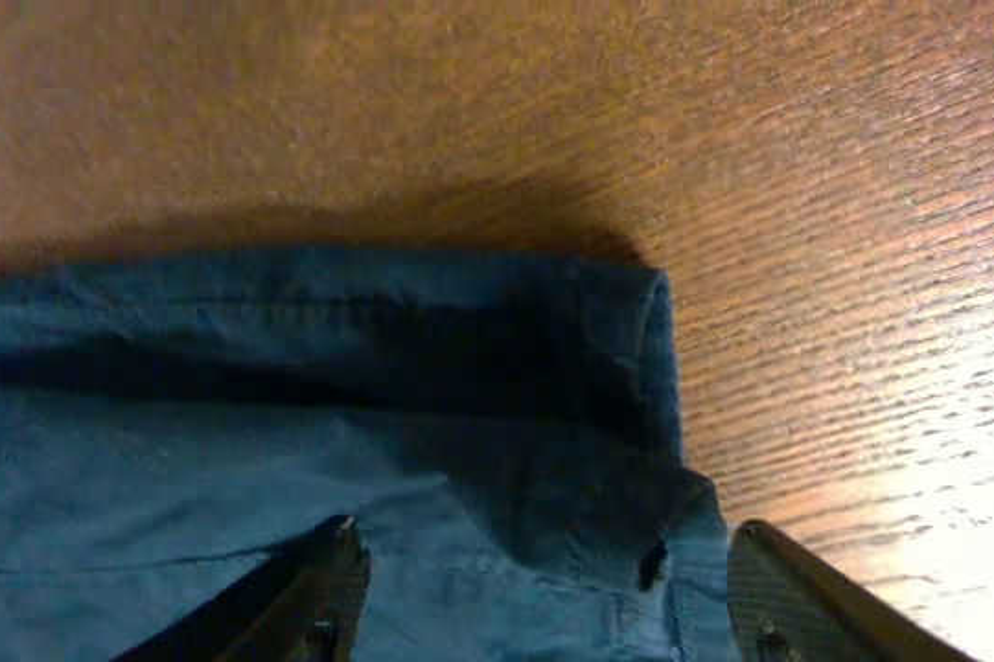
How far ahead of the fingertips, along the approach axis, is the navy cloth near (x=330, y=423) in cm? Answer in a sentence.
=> Only counting the approach direction, the navy cloth near (x=330, y=423) is forward of the fingertip plane by 3.0 cm.
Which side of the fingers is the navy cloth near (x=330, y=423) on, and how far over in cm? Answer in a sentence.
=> The left-right offset of the navy cloth near (x=330, y=423) with respect to the end effector is 4.3 cm left.
